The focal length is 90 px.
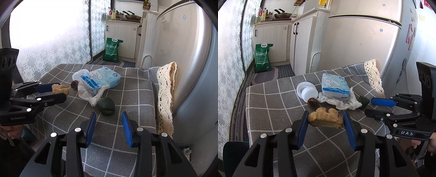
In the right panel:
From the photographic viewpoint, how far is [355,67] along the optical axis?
0.888 feet

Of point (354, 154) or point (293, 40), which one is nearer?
point (354, 154)

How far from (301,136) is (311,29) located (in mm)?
562

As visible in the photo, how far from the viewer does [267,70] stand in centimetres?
105.9

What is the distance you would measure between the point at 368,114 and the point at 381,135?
49 millimetres

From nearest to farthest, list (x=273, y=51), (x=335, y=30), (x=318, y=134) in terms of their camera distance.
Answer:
(x=318, y=134), (x=335, y=30), (x=273, y=51)

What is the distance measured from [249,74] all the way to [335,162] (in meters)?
1.23

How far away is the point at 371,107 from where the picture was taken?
18.1cm

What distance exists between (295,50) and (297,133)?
968 mm

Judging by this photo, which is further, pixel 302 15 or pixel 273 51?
pixel 273 51

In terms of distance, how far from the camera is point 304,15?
530 mm

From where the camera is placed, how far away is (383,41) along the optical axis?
198 mm

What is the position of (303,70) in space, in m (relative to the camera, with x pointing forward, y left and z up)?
(0.667, 0.180, 0.141)

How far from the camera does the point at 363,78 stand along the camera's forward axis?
27.1 centimetres

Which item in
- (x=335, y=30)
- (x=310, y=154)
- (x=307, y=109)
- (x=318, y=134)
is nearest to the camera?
(x=310, y=154)

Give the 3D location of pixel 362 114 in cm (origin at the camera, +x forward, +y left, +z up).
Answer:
(16.2, -7.1, -5.1)

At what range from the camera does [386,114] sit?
12.0 centimetres

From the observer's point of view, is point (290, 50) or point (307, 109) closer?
point (307, 109)

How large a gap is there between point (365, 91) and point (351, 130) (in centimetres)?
16.4

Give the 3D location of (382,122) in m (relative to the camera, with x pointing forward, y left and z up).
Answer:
(0.134, -0.103, -0.063)

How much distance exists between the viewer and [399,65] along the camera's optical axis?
29.9cm

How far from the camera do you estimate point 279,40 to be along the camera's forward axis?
1.03 metres

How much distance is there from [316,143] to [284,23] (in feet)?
4.63
